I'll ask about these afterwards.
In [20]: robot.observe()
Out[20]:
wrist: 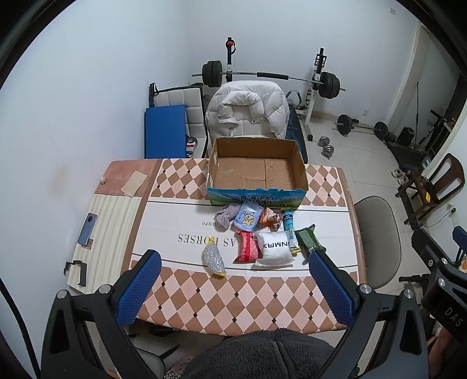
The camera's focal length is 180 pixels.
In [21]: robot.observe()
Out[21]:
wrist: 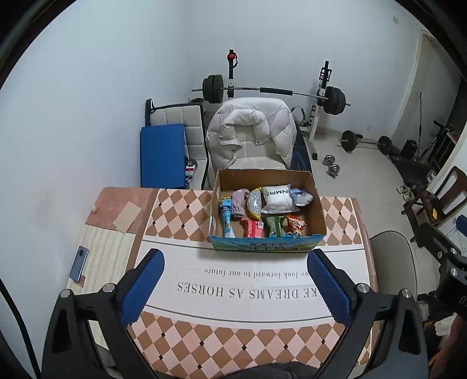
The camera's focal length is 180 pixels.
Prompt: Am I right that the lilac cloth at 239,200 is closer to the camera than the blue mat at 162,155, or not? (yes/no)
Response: Yes.

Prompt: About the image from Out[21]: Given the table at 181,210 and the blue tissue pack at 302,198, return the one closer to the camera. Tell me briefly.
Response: The blue tissue pack is the nearer one.

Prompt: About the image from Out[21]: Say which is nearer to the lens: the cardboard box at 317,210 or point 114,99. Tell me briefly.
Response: Pretty sure it's the cardboard box at 317,210.

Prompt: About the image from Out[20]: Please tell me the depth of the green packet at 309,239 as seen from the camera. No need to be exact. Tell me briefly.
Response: I'd estimate 0.52 meters.

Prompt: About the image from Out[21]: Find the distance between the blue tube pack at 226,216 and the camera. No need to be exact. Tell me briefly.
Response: The blue tube pack at 226,216 sits about 0.56 meters away.

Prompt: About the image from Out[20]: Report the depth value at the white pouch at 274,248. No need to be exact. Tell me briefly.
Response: 0.49 meters.

